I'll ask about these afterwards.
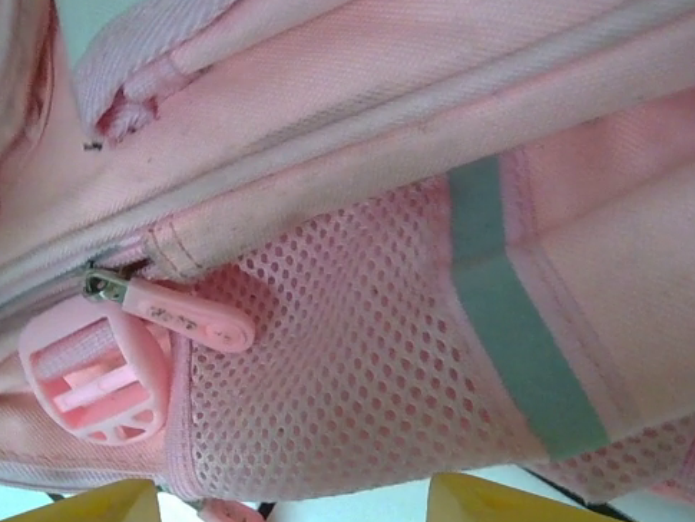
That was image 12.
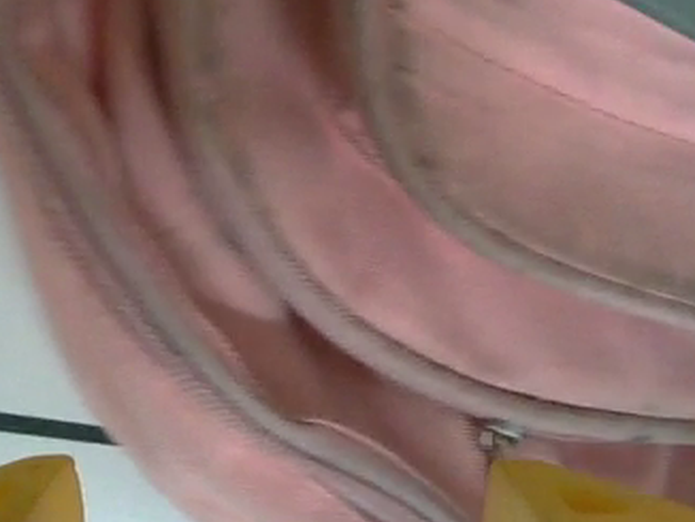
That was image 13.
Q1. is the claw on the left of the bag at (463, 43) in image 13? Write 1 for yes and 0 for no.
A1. 1

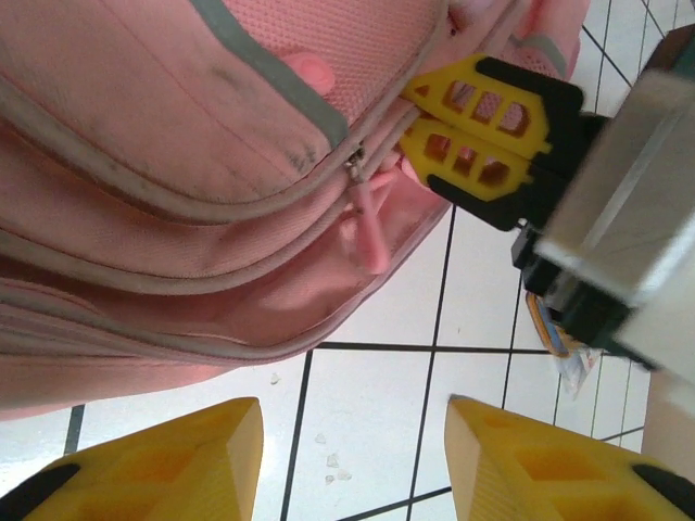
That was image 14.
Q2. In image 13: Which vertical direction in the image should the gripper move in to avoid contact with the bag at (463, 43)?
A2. down

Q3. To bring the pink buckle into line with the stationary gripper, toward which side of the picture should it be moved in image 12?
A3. right

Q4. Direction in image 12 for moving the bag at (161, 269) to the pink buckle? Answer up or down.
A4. down

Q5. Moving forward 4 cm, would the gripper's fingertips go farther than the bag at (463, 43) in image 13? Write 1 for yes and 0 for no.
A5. 0

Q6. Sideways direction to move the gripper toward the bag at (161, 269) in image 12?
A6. left

